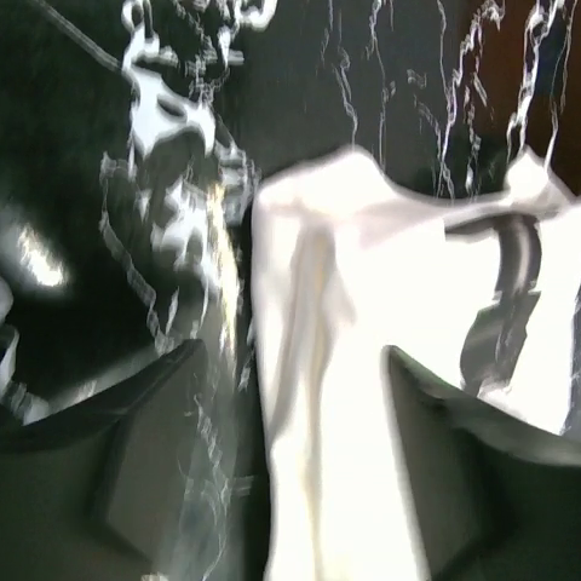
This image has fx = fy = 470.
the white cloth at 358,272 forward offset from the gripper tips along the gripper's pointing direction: 30 mm
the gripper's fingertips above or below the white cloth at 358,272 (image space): below
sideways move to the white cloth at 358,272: right 23 mm
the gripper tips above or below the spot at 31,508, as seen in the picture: above
